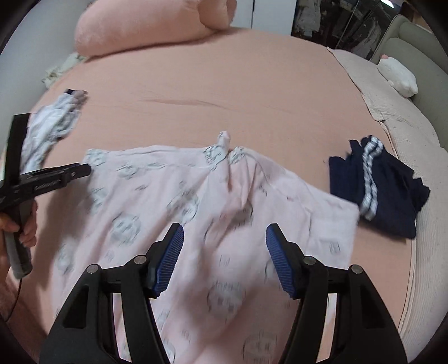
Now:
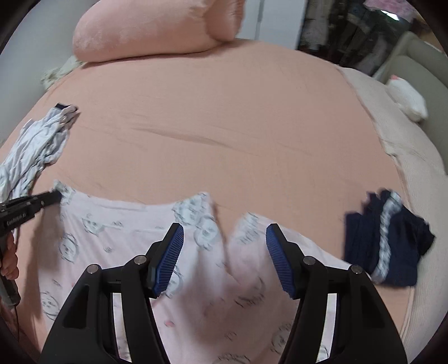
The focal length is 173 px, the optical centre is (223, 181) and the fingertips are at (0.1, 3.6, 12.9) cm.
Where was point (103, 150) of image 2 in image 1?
[115, 119]
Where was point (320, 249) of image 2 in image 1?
[304, 183]
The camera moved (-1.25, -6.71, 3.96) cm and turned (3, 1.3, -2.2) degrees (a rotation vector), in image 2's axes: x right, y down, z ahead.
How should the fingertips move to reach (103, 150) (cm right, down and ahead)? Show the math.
Same point in image 1: (115, 119)
Lens distortion: too large to triangulate
Depth ≈ 25.1 cm
Right of the camera ≈ -21.5 cm
Down from the camera ≈ -5.6 cm
From the fingertips = (right, down, depth) - fingertips = (-21.5, -5.6, 25.1) - (0.1, 3.6, 12.9) = (-21.6, -9.2, 12.2) cm
Between the fingers? no
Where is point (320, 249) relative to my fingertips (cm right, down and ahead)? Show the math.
Same point in image 1: (304, 183)
Lens distortion: too large to triangulate
Depth ≈ 17.7 cm
Right of the camera ≈ 11.9 cm
Down from the camera ≈ 8.4 cm
From the fingertips = (right, down, depth) - fingertips = (11.9, 8.4, 17.7) - (0.1, 3.6, 12.9) = (11.8, 4.8, 4.8) cm
Between the fingers? no
